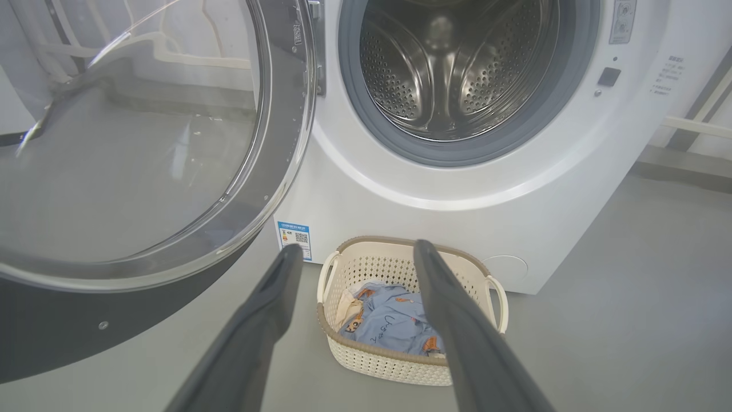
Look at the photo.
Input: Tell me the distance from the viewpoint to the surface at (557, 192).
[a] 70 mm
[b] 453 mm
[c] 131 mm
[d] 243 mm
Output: b
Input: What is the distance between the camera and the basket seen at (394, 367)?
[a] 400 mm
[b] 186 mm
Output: a
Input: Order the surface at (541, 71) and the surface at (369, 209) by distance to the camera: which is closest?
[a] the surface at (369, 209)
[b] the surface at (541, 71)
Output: b
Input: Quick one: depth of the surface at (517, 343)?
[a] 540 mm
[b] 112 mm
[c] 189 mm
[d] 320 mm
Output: a
